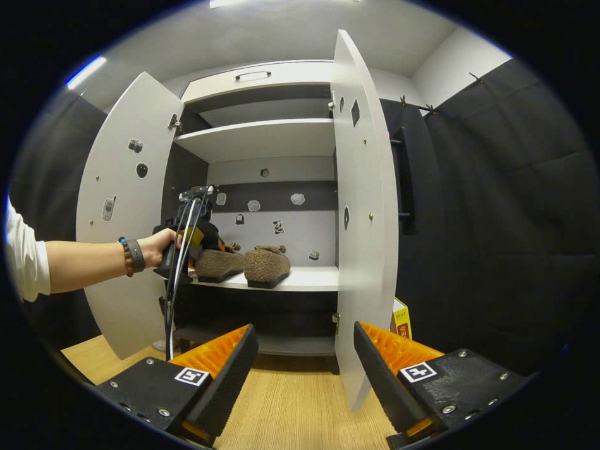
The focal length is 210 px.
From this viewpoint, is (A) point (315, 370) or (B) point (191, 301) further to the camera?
(B) point (191, 301)

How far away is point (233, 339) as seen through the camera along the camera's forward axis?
117mm

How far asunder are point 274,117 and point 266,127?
0.867 ft

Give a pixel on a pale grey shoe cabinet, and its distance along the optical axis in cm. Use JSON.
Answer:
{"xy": [269, 140], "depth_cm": 59.1}

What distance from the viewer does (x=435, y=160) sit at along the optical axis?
0.807 metres

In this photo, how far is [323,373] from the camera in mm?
413

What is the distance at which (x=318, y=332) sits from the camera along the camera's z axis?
50.6 centimetres

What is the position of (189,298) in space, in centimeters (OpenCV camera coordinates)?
(-38.6, 28.9, 58.7)

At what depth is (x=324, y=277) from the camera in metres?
0.540

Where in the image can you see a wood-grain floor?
[289,409]

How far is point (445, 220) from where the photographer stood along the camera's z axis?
30.42 inches

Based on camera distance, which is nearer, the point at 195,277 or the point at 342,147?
the point at 342,147

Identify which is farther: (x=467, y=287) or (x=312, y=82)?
(x=467, y=287)

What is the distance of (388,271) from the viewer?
16.6cm

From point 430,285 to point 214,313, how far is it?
3.049 ft

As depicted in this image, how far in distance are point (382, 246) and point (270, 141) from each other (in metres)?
0.562

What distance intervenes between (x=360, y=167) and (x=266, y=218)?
1.871 feet

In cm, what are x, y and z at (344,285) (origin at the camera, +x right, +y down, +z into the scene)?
(8.4, 12.9, 35.4)

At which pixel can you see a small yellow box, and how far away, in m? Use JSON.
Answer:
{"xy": [400, 321], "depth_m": 0.367}

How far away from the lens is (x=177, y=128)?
478 millimetres
